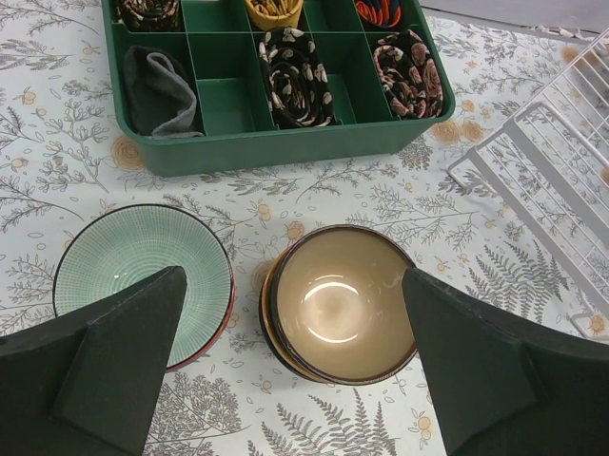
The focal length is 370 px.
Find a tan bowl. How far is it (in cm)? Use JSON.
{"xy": [339, 315], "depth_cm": 30.4}
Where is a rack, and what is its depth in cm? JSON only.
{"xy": [544, 161], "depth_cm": 33.5}
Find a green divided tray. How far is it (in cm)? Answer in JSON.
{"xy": [216, 47], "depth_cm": 35.4}
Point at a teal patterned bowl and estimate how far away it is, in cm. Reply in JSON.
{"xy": [138, 239], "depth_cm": 27.6}
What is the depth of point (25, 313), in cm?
29.7
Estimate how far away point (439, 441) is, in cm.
34.9
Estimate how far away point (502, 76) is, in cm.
51.0
